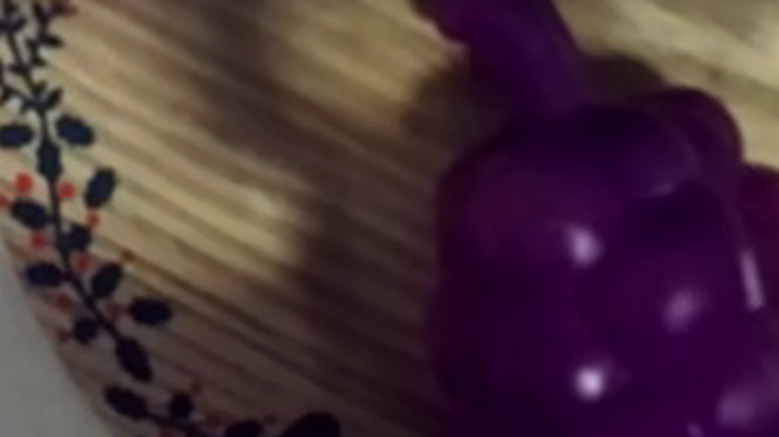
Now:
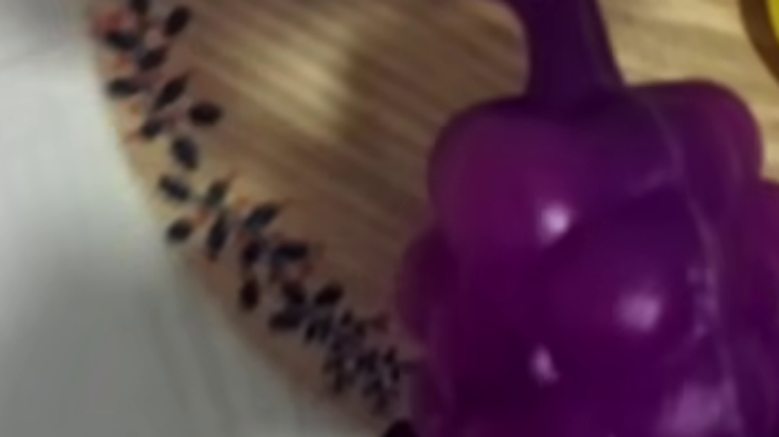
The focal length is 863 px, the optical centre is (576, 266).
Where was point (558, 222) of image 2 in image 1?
moved
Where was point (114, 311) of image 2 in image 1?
out of view
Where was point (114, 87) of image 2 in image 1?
[32, 276]
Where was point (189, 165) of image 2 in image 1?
[141, 374]
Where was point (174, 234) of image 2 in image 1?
out of view
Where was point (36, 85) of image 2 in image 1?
out of view
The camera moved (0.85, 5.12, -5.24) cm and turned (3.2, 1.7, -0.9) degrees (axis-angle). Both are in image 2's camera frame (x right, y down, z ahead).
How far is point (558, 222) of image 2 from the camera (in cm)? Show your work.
Same point in image 1: it moved, so can't triangulate
Depth ≈ 10.2 cm
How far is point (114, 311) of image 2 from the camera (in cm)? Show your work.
Same point in image 1: out of view, so can't triangulate
Depth ≈ 21.1 cm
